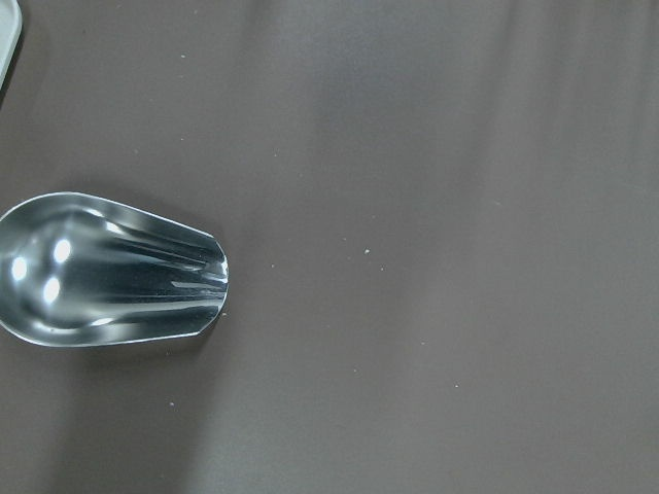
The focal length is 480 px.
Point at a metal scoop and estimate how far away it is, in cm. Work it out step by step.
Location: (102, 270)
Opposite edges: (114, 201), (114, 345)
Size in the image = 345 - 201 = 144 px
Actual size ≈ 9.7 cm
Depth = focal length × actual size / size in the image = 480 × 9.7 / 144 = 32.3 cm
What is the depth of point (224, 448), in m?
0.338
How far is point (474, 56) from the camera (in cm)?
38.0
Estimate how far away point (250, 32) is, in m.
0.366
